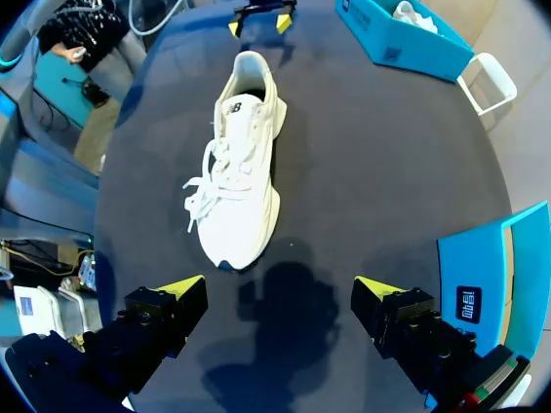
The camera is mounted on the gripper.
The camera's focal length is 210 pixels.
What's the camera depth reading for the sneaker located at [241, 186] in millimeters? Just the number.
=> 239
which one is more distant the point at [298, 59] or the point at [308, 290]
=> point at [298, 59]
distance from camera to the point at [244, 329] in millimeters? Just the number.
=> 253
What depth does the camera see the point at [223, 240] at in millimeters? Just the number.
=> 240
